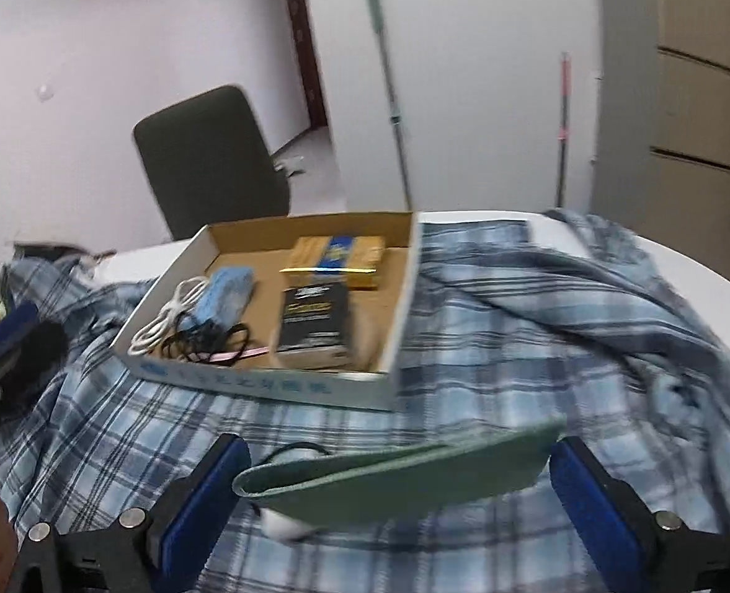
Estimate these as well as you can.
**Question:** Checking: how far is the mop at (389, 85) from my camera right now in meters? Just the number.
**Answer:** 1.163

**Question:** Checking: how far is pixel (404, 343) from my camera right now in meters? Just the number.
**Answer:** 0.277

**Question:** Checking: how far is pixel (423, 39) from my camera right now in meters? Just the number.
**Answer:** 1.035

**Question:** Checking: how far is pixel (317, 429) from my camera right now in meters? Just the number.
**Answer:** 0.233

**Question:** Checking: how far is pixel (495, 432) from my camera right now in meters? Just the number.
**Answer:** 0.204

